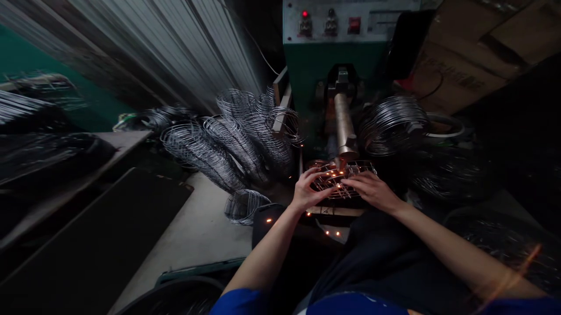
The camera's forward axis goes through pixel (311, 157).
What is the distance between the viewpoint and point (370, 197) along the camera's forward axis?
302 mm

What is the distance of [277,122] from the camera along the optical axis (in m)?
0.42

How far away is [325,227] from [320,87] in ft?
3.09

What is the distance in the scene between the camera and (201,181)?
3.818ft

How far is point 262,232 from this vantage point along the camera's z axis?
36.5 centimetres

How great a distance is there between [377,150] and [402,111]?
0.620 ft

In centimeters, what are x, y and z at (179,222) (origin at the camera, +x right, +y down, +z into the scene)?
(-94.4, 62.2, 98.4)

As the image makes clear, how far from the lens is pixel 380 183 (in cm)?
29.9

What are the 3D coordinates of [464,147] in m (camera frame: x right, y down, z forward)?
(0.921, -0.080, 0.822)

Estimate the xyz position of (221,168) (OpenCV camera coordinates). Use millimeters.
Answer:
(-486, 83, 742)

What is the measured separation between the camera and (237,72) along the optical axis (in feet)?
3.31

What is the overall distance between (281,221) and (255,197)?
0.41 metres

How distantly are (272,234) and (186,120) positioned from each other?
4.915ft

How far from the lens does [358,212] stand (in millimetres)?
770

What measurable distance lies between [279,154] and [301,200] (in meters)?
0.45

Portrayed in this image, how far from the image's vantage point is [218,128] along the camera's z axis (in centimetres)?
68.1

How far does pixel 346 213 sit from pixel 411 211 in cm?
57.6

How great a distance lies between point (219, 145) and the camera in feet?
2.21
